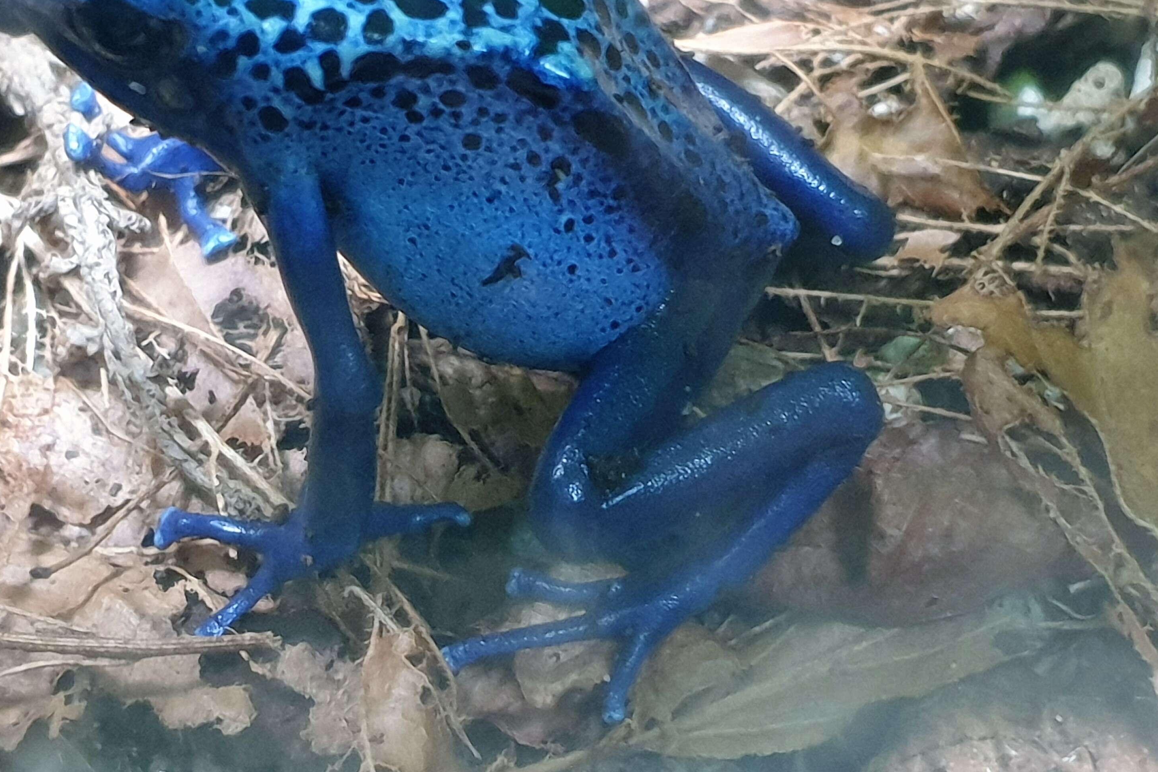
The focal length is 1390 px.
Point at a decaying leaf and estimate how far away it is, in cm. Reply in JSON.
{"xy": [827, 680], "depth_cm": 6.5}
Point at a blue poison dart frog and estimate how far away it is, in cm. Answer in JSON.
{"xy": [458, 199], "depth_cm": 6.2}
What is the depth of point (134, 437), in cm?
7.1
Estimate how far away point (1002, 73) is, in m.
0.081
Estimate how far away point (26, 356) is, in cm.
7.4
